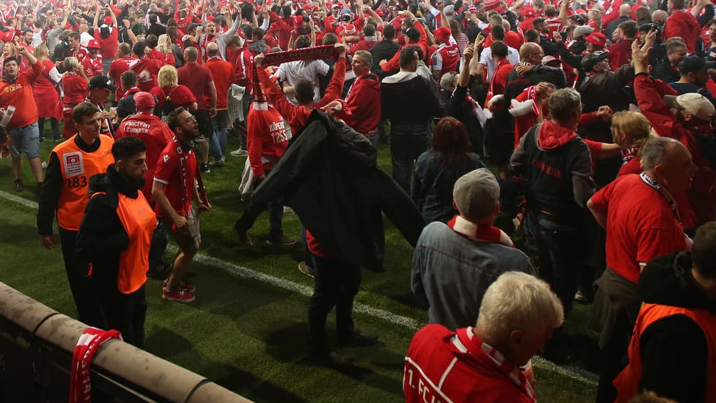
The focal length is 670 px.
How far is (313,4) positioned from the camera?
2033cm

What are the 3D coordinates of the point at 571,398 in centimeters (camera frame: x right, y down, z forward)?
(141, 130, 447)

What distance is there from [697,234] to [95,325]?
3936mm

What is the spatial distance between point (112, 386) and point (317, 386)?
76.5 inches

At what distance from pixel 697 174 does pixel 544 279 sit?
1.38m

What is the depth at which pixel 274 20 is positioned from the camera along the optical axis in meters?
14.7

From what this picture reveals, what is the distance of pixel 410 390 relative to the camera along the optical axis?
8.27 feet

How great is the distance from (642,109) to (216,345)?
13.1 ft

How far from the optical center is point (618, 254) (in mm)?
3723

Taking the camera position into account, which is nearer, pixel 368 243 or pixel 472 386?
pixel 472 386

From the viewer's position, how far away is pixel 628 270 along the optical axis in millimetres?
3654

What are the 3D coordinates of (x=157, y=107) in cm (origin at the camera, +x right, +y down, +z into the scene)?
(-246, -116, 817)

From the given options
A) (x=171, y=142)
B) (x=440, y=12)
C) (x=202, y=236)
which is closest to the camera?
(x=171, y=142)

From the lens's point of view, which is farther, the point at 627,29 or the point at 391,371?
the point at 627,29

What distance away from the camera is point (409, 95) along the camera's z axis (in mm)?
7038

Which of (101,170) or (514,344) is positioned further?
(101,170)

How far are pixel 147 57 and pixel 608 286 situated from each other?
26.5 feet

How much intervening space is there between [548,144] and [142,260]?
291cm

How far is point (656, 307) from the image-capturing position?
2.59m

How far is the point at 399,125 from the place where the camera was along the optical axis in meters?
7.23

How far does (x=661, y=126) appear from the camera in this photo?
533cm

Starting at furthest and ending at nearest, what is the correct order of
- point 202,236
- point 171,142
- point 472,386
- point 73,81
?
point 73,81, point 202,236, point 171,142, point 472,386

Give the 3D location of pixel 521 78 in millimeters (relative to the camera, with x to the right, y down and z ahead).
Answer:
(1697, -1275, 6862)
